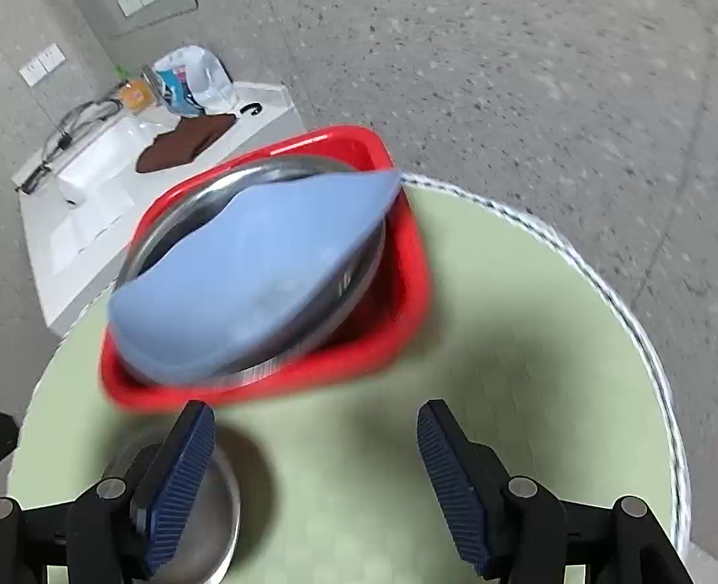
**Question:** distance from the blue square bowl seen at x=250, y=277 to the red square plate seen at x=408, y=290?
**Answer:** 3.3 inches

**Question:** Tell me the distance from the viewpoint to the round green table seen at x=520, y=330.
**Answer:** 10.3 inches

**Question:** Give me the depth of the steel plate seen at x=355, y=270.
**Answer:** 8.5 inches

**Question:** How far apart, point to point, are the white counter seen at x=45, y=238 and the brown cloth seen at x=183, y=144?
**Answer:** 15.8 inches

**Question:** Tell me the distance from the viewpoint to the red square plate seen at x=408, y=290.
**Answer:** 8.2 inches

